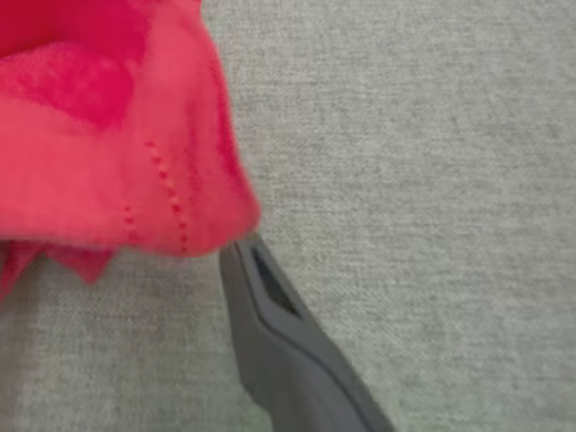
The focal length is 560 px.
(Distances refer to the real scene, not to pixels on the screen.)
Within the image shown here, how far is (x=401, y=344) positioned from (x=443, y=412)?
1.3 centimetres

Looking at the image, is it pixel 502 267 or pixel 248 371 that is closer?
pixel 248 371

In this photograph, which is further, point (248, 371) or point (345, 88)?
point (345, 88)

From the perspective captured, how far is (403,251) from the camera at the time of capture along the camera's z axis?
0.126 m

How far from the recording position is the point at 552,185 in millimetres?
141

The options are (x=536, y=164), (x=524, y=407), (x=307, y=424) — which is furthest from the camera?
(x=536, y=164)

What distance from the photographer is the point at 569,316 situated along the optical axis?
12.4 centimetres

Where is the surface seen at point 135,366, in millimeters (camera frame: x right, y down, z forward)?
(-29, 30, 106)

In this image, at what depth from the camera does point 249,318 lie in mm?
89

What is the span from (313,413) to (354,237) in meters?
0.055

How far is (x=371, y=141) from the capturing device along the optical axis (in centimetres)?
14.0

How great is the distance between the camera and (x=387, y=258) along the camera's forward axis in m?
0.125

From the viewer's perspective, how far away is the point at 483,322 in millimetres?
121

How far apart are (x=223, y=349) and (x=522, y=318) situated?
57mm

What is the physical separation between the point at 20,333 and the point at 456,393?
0.083 metres

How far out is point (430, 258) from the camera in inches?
4.96

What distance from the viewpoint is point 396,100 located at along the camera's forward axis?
149mm

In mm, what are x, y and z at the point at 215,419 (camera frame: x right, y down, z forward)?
(-13, 37, 103)

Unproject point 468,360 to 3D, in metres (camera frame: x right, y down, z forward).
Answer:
(0.032, 0.027, 0.116)

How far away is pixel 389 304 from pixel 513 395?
25 mm

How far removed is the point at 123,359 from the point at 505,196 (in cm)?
8.9

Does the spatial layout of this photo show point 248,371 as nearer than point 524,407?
Yes

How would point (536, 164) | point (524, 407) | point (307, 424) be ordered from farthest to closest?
point (536, 164)
point (524, 407)
point (307, 424)
